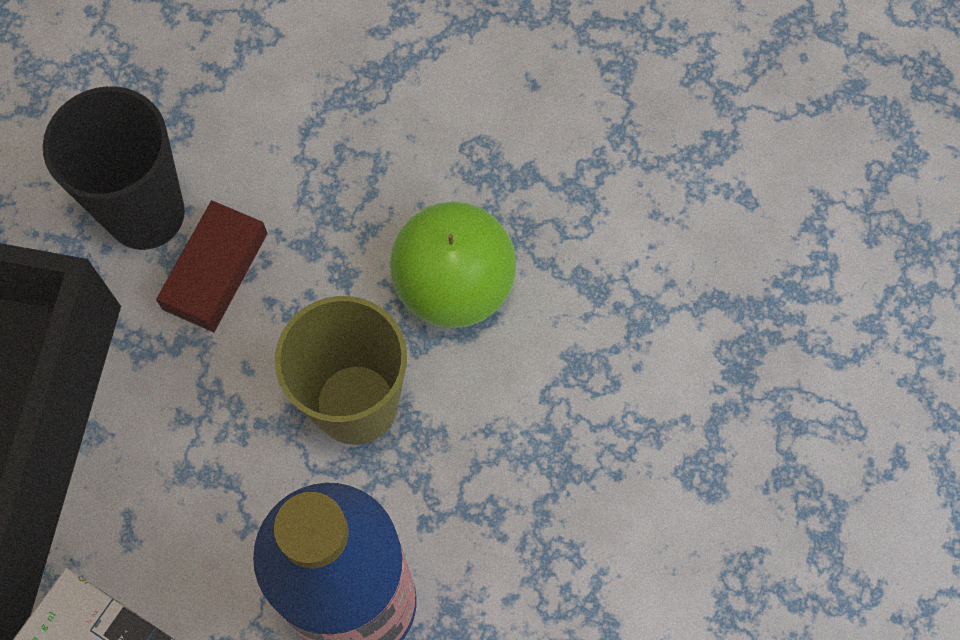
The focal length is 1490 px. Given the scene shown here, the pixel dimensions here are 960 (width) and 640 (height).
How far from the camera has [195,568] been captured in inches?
32.37

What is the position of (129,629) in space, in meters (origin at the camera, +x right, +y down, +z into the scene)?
(-0.173, 0.153, 0.737)

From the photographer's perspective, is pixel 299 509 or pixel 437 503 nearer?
pixel 299 509

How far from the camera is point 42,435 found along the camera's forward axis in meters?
0.783

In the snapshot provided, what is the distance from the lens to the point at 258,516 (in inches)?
32.73

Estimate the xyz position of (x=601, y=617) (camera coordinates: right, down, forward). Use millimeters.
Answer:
(66, 162, 810)

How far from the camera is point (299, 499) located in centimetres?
62.6

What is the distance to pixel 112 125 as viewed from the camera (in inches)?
33.14

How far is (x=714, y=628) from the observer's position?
2.648 feet

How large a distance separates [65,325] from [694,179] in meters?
0.375

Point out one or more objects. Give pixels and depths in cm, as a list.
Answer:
- block (212,266): 86.1 cm
- cup (114,158): 86.9 cm

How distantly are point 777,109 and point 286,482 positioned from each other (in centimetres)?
37.2

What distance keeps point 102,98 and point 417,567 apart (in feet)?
1.018

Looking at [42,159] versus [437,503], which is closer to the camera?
[437,503]

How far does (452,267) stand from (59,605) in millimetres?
268

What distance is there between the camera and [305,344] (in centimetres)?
80.3

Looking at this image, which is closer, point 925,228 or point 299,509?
point 299,509

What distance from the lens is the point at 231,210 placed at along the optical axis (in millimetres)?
872
